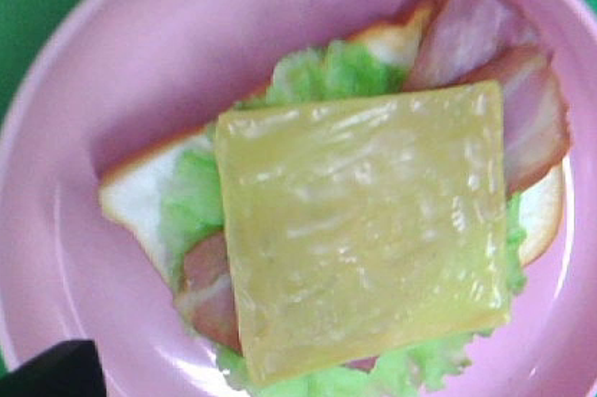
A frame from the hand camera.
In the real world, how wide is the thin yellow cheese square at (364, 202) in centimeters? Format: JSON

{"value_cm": 8.7}

